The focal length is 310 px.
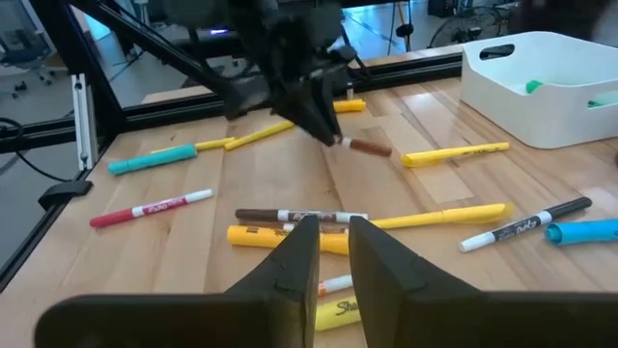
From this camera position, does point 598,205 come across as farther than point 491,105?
No

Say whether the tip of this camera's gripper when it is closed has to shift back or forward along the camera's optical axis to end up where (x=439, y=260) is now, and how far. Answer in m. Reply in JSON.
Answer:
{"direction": "forward", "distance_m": 0.154}

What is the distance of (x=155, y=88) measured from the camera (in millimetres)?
2879

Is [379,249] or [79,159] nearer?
[379,249]

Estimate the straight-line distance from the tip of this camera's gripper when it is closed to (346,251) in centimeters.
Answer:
17.3

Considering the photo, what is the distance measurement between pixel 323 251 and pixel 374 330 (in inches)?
8.10

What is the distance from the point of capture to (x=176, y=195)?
37.9 cm

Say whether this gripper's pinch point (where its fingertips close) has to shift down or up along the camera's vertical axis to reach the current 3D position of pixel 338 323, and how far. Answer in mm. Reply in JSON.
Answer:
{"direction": "down", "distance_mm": 85}

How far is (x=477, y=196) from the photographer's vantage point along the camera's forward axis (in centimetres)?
31.8

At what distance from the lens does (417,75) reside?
0.567 meters

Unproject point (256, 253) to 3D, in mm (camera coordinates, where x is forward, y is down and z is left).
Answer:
(292, 72, 46)

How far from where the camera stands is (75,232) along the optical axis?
0.347 m

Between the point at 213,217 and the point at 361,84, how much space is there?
36.1 centimetres

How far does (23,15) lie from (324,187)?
4516mm

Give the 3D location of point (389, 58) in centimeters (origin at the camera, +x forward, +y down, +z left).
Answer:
(66.3, -25.0, -17.7)

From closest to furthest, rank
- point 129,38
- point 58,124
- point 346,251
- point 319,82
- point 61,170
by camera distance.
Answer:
point 346,251, point 319,82, point 129,38, point 61,170, point 58,124

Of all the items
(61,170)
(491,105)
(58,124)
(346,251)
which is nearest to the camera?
(346,251)

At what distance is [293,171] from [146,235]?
0.178 meters

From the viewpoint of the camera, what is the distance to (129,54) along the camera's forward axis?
370.5 cm

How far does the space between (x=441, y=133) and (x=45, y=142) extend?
0.644m

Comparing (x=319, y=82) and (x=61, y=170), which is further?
(x=61, y=170)

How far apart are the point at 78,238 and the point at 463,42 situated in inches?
110.79

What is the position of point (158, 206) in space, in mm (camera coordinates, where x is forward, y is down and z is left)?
(355, 34, 167)

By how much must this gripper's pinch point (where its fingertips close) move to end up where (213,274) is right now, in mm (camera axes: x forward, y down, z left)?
(170, 69, 93)

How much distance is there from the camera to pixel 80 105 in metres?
0.472

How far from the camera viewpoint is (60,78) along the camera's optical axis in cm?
371.7

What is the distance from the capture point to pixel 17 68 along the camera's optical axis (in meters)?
3.471
